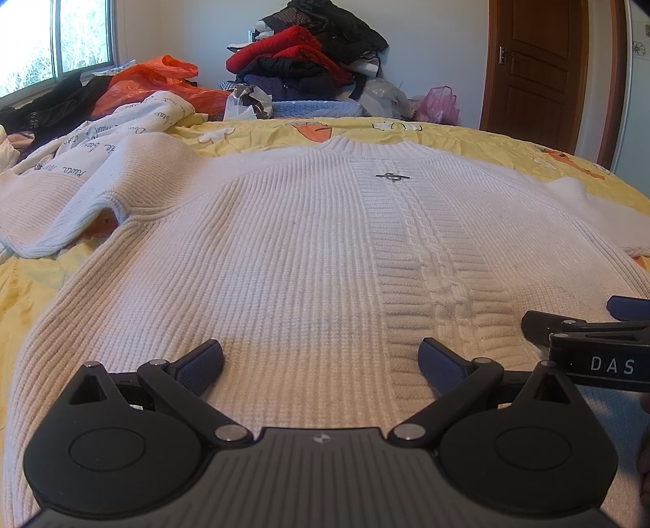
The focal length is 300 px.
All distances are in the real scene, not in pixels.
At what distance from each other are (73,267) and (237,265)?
154mm

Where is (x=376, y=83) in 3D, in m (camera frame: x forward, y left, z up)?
(1.534, -0.329, 1.109)

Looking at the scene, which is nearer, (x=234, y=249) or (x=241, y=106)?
(x=234, y=249)

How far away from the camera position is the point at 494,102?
1.700 m

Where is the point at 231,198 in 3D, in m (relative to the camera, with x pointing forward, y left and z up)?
(0.258, 0.079, 0.065)

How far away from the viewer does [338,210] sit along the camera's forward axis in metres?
0.247

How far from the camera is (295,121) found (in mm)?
576

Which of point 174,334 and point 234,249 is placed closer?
point 174,334

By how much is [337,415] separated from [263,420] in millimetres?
30

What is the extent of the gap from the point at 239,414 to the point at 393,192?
23.6cm

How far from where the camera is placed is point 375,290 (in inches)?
6.72

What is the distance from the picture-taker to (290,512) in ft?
0.125

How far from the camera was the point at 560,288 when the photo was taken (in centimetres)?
16.9

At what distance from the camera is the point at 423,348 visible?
12.8 cm

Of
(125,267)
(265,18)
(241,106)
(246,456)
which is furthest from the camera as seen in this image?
(265,18)

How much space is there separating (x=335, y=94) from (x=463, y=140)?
1.334 meters

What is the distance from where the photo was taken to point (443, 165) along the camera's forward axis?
0.347 meters

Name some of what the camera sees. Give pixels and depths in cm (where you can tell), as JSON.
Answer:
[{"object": "yellow bed sheet", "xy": [24, 284]}, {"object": "white printed cloth", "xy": [101, 138], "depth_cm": 35.7}, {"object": "brown door", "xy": [536, 69], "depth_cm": 143.5}, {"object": "white ribbed knit sweater", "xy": [284, 252], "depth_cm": 19.9}, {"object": "orange bag", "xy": [154, 77], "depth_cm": 64.6}]
